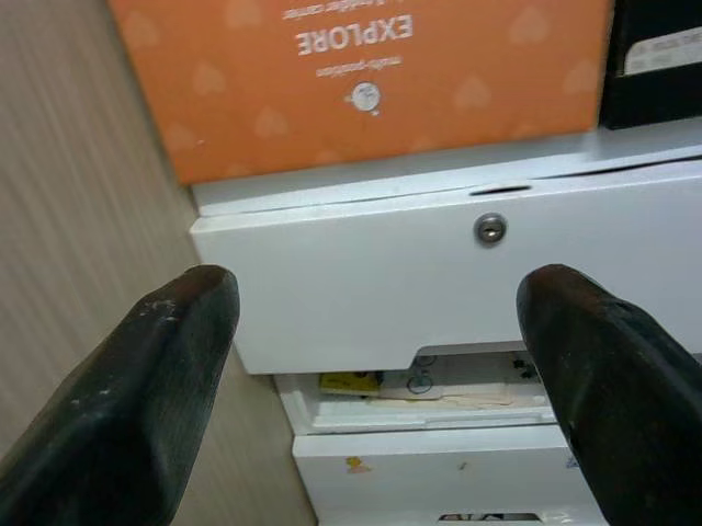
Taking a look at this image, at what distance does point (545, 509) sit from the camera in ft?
1.634

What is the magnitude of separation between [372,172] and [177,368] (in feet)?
0.784

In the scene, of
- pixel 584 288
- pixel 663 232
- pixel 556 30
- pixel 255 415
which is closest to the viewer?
pixel 584 288

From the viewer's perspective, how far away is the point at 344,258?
0.309m

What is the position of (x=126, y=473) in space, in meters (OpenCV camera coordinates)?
(-0.029, 0.027, 0.058)

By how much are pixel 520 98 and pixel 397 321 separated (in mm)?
173

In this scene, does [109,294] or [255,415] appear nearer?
[109,294]

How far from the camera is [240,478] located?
1.238 feet

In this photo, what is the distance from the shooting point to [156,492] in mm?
63

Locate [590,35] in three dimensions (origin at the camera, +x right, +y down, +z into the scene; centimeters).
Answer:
(12.5, -12.1, 23.2)

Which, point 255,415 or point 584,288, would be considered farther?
point 255,415

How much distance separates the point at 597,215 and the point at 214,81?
245 mm

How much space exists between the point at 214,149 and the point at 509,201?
0.616 ft

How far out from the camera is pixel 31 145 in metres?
0.198

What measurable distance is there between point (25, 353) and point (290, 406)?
0.308 metres

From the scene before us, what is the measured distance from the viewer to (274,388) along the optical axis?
0.471m

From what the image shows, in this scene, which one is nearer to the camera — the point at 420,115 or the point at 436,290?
the point at 420,115

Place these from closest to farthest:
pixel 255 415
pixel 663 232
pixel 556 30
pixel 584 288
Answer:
pixel 584 288 < pixel 556 30 < pixel 663 232 < pixel 255 415

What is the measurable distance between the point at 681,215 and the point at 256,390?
363 millimetres

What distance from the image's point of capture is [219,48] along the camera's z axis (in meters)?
0.251

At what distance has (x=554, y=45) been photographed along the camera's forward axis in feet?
0.777

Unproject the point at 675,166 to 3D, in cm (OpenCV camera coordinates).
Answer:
(19.6, -6.0, 26.8)

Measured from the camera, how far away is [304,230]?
0.299 m
